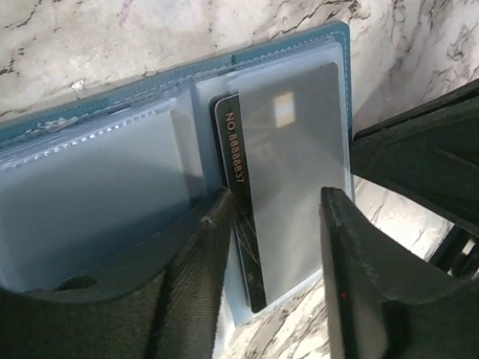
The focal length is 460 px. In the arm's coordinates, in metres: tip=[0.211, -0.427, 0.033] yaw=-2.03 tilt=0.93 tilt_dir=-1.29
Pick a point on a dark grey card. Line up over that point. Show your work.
Dark grey card: pixel (290, 146)
Going straight down, the gripper lands at: (248, 185)
Offset right in the image ≈ 0.021 m
Offset up in the image ≈ 0.010 m
Image right, in the arm's axes = (cos(yaw), sin(yaw)) = (cos(-2.03), sin(-2.03)) = (-0.443, -0.896)
Image up, in the arm's axes = (-sin(yaw), cos(yaw)) = (0.896, -0.443)
Move = offset right × image right + offset up × image up = 0.021 × (-0.443, -0.896) + 0.010 × (0.896, -0.443) = (0.000, -0.023) m
Goal = tip + move = (0.211, -0.427) + (0.000, -0.023) = (0.211, -0.450) m
Length of the move = √(0.000² + (-0.023)²) = 0.023 m
Lined up before the move (within 0.02 m)? 0.023 ≥ 0.02, so no
